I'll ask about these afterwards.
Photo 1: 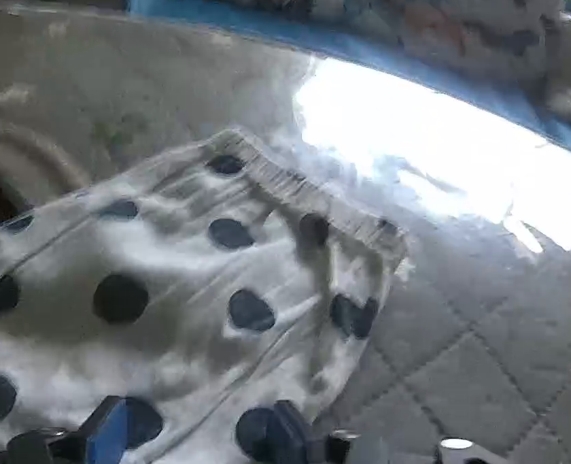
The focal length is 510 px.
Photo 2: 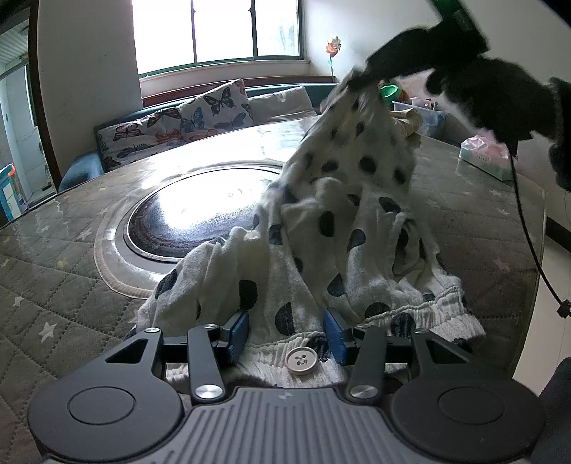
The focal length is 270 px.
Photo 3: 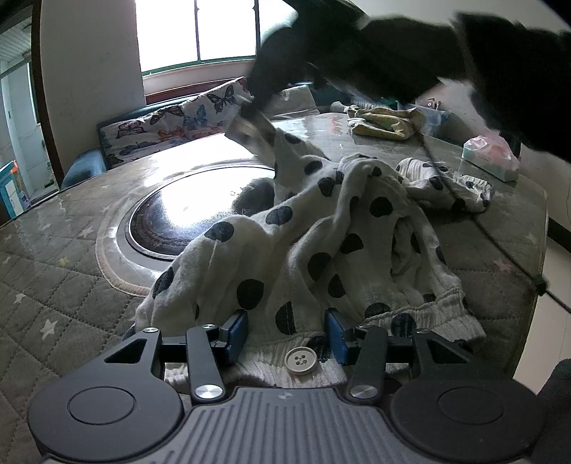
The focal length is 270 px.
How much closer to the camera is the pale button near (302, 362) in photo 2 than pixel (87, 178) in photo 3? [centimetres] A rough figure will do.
82 centimeters
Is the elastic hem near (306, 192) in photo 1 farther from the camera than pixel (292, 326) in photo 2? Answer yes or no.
Yes
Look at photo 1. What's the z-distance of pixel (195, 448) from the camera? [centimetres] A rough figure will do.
Roughly 15 centimeters
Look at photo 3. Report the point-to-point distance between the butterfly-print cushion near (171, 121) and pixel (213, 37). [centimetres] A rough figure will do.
Roughly 146 centimeters
